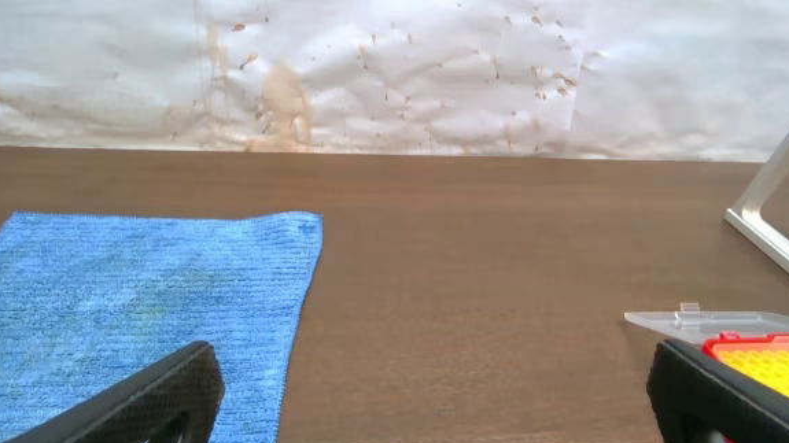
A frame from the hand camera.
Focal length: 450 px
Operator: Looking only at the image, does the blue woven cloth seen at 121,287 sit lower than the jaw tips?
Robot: no
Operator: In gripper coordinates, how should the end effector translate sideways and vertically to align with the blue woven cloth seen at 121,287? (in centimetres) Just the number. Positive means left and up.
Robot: (26.1, -14.7)
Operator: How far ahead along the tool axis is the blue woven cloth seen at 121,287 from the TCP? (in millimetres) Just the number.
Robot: 204
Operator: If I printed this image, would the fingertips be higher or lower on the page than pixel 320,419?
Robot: higher
